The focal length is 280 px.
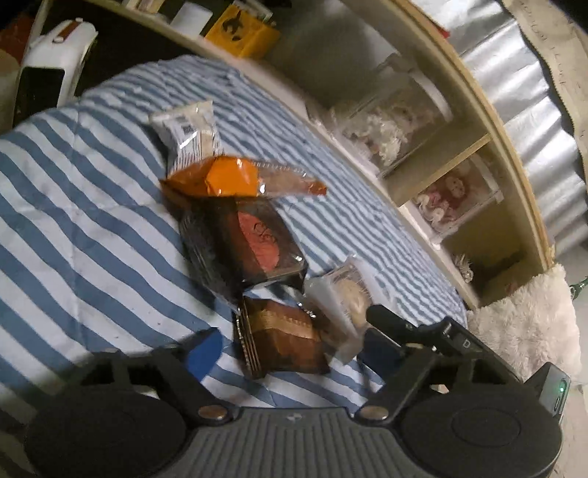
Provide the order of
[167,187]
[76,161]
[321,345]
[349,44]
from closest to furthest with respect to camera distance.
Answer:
[76,161] < [167,187] < [321,345] < [349,44]

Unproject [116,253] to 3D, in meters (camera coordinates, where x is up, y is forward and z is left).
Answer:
(0.009, 0.133, 0.100)

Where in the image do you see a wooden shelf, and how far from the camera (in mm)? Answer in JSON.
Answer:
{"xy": [474, 140], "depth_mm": 390}

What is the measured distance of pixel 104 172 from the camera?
0.142 metres

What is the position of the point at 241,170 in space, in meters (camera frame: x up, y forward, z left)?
(0.067, 0.177, 0.034)

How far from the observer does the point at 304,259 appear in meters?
0.208

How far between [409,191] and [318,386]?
1.435 feet

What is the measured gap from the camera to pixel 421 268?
488 mm

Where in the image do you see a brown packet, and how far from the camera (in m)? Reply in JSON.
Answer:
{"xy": [283, 338], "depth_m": 0.180}

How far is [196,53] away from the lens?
0.350 m

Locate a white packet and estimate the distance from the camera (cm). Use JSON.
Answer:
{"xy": [187, 131], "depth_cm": 18.0}

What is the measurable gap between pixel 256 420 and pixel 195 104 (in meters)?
0.230

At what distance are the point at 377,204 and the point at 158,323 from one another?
41.4 centimetres

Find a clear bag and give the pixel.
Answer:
(342, 294)

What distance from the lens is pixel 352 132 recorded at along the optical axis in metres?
0.463

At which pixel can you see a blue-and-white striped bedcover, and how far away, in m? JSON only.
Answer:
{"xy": [92, 221], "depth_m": 0.127}

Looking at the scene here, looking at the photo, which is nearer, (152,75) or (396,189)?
(152,75)

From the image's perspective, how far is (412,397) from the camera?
6.4 centimetres

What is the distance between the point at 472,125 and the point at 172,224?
548mm

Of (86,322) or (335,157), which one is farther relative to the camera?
(335,157)

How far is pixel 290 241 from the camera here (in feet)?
0.681

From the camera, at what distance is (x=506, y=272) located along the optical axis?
2.742ft

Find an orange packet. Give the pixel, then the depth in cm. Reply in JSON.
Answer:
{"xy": [228, 178], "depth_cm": 16.8}
